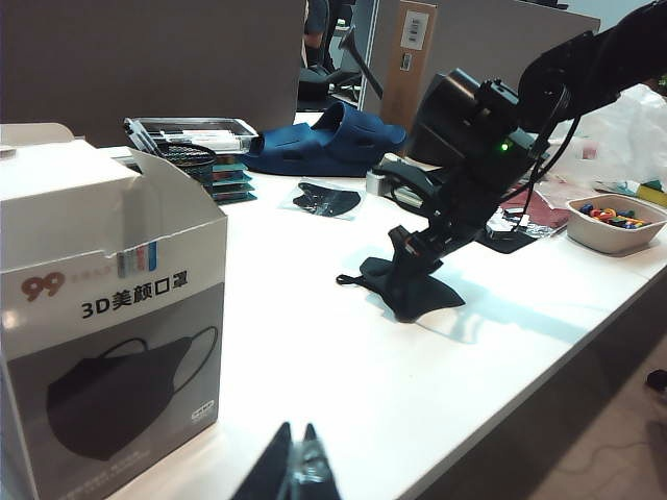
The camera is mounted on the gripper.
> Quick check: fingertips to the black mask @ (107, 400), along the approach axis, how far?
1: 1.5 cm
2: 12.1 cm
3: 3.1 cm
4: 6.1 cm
2
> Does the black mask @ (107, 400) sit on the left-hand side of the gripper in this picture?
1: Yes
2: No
1
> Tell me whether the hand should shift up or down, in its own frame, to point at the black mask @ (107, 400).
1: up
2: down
2
